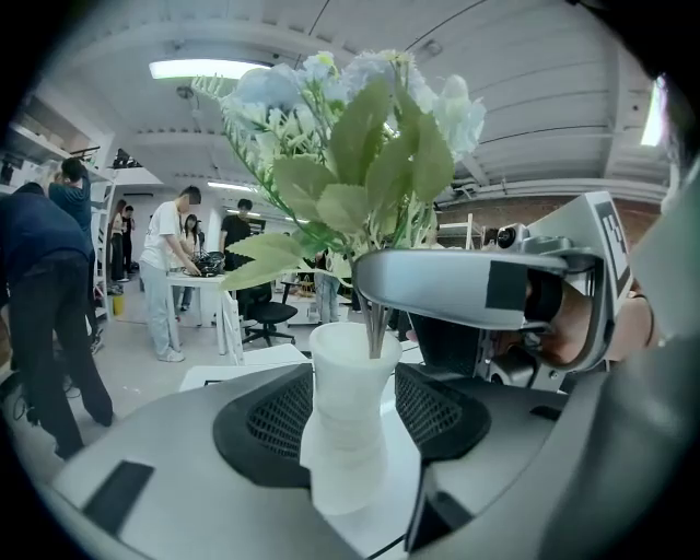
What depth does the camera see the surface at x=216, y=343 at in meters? 1.42m, roughly.
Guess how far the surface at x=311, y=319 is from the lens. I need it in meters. The camera is 2.30m from the surface at x=311, y=319.
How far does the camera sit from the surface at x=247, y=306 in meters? Depth: 1.36m.
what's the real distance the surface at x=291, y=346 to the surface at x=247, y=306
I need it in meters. Around 0.70m.
